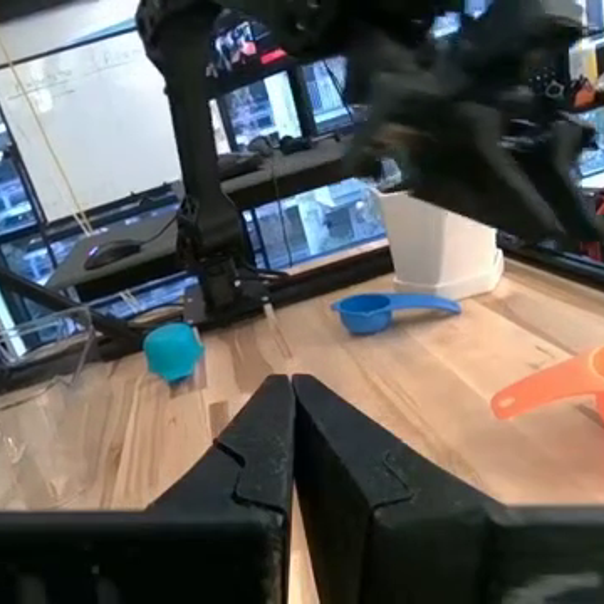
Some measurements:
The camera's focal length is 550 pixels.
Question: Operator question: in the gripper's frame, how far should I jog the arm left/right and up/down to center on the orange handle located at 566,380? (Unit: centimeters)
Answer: Right: 19.7 cm; down: 11.1 cm.

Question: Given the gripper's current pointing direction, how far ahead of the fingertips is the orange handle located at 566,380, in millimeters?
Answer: 213 mm.

